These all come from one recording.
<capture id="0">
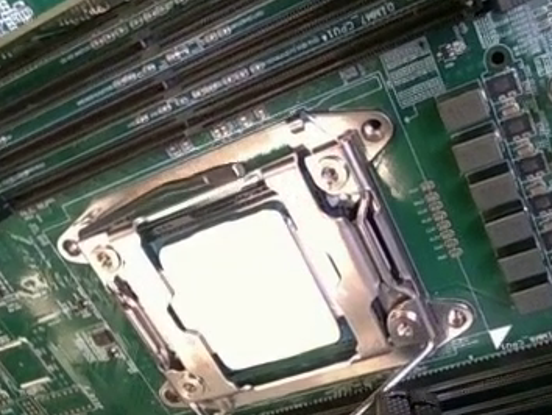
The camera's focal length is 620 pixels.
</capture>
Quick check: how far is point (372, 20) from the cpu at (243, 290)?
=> 76 mm
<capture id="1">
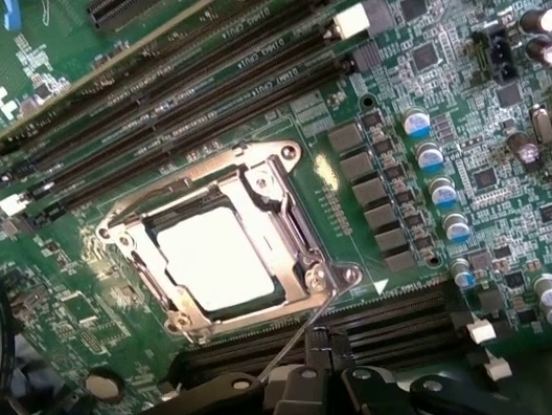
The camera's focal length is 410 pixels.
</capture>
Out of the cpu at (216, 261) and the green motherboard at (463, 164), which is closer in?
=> The green motherboard
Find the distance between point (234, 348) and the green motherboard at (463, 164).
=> 130 mm
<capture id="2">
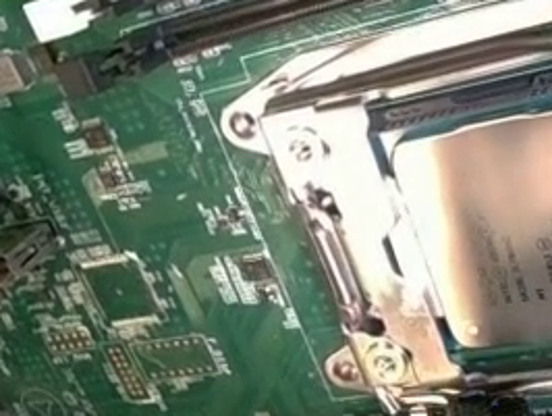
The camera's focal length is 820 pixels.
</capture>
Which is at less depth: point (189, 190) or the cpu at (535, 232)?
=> The cpu at (535, 232)
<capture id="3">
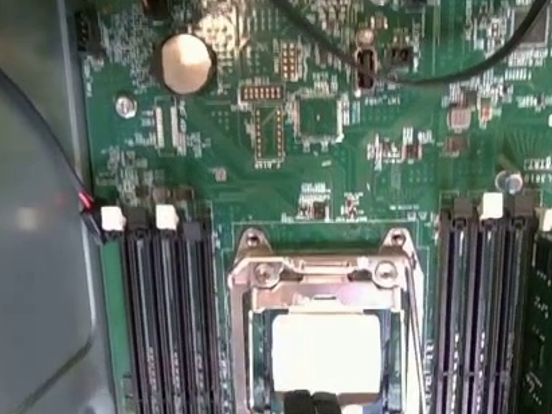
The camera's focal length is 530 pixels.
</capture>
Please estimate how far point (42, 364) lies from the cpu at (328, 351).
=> 103 mm
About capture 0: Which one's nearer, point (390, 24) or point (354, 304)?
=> Point (390, 24)
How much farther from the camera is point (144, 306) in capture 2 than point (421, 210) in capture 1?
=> 38 mm
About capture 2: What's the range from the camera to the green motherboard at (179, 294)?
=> 180 mm
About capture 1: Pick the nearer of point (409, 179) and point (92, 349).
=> Point (409, 179)
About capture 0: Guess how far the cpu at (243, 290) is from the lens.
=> 165 mm
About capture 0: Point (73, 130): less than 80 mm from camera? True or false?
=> False
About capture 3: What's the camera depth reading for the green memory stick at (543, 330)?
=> 183 mm
